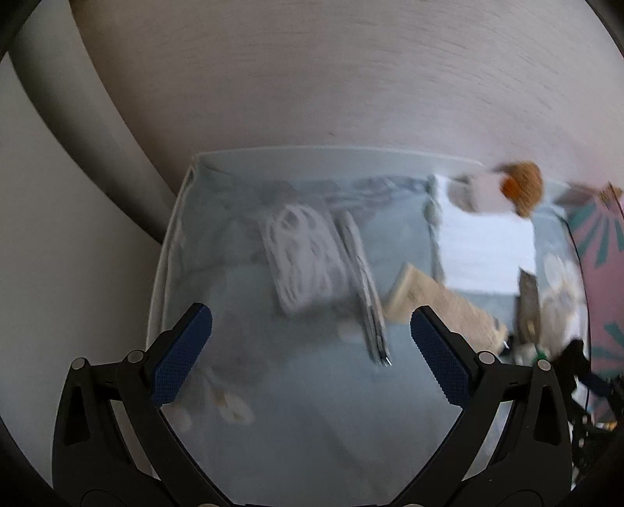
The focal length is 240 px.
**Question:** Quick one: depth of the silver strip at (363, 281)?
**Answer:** 185 millimeters

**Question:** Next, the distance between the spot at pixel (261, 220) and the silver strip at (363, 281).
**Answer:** 100 millimeters

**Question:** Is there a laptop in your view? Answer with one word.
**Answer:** No

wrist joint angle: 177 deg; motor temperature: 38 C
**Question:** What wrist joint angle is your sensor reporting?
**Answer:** 177 degrees

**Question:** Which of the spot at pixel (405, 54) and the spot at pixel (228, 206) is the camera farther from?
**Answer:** The spot at pixel (228, 206)

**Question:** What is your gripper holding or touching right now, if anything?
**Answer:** Nothing, it is open

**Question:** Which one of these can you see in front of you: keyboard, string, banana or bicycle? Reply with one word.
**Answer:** String

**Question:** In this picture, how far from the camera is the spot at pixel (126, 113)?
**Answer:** 115 millimeters

